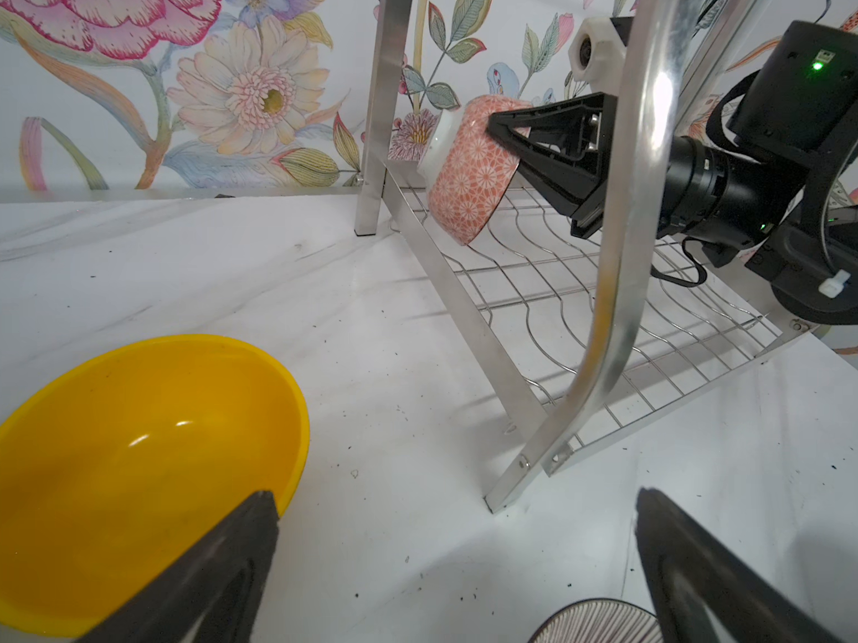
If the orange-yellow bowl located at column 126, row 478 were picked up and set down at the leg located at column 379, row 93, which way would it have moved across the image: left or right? Right
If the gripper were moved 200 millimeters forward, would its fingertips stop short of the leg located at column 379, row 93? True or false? True
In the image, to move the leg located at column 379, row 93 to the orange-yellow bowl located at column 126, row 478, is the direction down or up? Down
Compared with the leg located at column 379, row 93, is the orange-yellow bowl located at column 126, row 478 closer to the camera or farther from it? Closer
